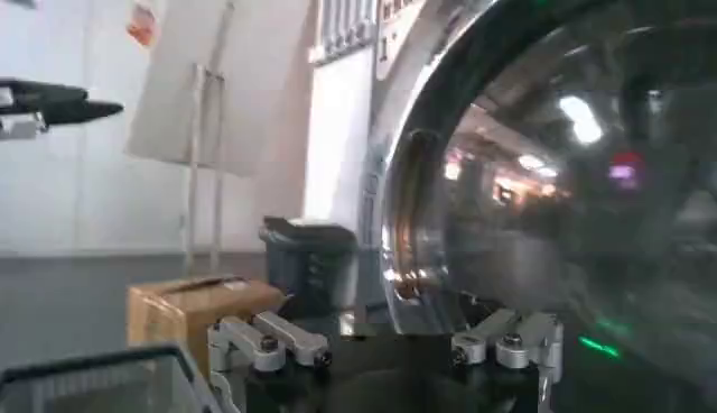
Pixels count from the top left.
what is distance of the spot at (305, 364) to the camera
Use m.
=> That's 0.133 meters.
